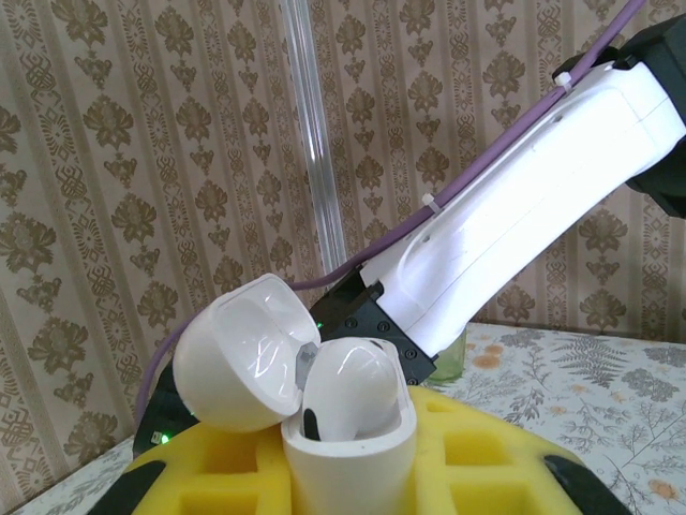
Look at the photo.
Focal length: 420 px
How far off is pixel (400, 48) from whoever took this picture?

77.1 centimeters

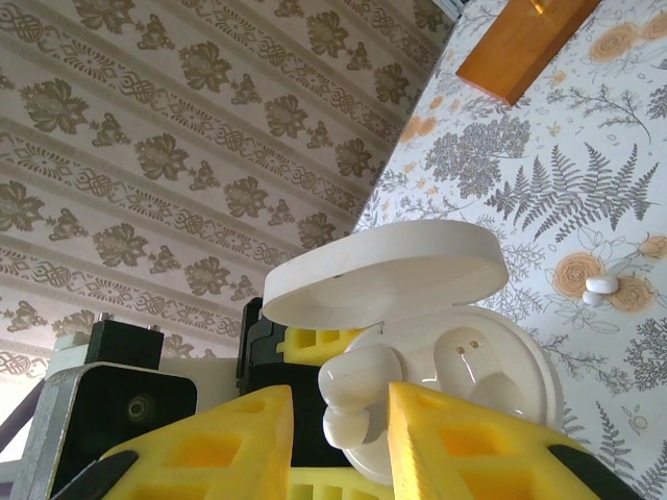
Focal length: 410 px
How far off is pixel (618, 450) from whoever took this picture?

27.3 centimeters

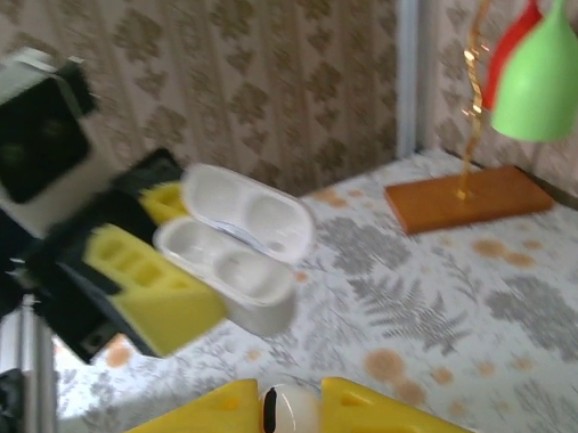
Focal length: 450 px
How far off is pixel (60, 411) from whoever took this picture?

45.5 centimeters

